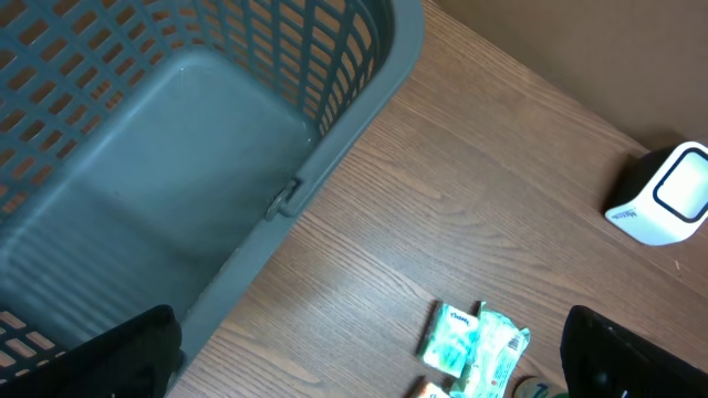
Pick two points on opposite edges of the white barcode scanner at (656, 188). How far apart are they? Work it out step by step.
Real span ≈ 13.0 cm
Endpoints: (656, 152), (656, 244)
Apparent span = 244 − 152 = 92 px
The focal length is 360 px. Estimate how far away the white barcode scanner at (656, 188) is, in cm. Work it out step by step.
Depth = focal length × real span ÷ apparent span = 360 × 13.0 ÷ 92 = 50.9 cm
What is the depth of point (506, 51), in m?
0.570
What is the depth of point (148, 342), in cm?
8.2
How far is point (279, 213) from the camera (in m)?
0.191
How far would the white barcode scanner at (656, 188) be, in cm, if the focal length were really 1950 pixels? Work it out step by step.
Depth = focal length × real span ÷ apparent span = 1950 × 13.0 ÷ 92 = 275.5 cm
